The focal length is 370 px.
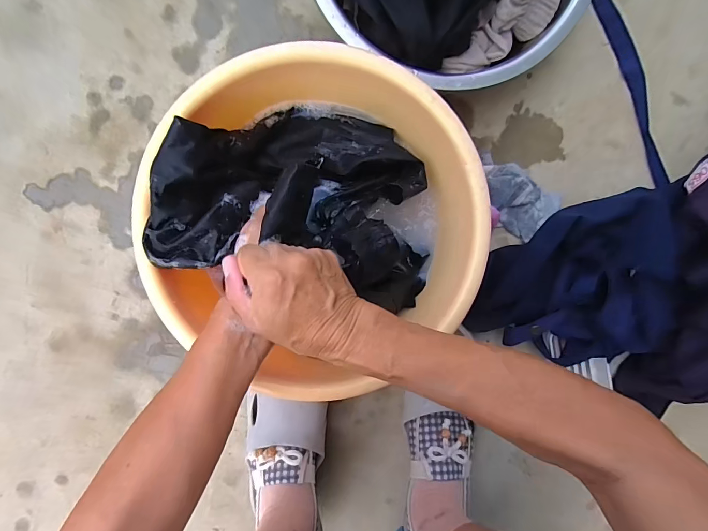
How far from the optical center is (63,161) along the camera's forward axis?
1.619ft

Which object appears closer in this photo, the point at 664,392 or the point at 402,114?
the point at 402,114

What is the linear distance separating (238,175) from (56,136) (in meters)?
0.290

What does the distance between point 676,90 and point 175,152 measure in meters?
0.665

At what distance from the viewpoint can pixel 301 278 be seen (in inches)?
11.24

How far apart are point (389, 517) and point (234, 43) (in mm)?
713

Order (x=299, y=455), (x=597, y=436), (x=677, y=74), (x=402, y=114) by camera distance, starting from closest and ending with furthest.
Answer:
1. (x=597, y=436)
2. (x=402, y=114)
3. (x=299, y=455)
4. (x=677, y=74)

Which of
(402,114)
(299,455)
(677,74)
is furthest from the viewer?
(677,74)

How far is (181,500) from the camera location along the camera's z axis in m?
0.276

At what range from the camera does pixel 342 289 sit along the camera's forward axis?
0.308 meters

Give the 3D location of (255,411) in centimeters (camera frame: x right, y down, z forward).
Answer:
(-13.2, 19.6, 50.4)

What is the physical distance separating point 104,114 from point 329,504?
636 millimetres

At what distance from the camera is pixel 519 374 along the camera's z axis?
27.2 centimetres

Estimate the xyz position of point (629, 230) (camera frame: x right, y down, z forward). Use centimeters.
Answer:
(34.6, -4.4, 47.0)

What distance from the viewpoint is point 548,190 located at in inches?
20.89

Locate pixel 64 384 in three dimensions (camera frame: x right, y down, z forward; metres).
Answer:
(-0.407, 0.168, 0.528)

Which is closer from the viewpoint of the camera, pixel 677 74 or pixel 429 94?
pixel 429 94

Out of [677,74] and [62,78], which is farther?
[677,74]

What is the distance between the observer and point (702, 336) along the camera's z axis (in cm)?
46.5

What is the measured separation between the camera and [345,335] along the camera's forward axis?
0.293 meters

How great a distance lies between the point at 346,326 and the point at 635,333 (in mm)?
430

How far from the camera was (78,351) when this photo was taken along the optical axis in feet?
1.705

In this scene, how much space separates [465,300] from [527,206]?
0.202 meters
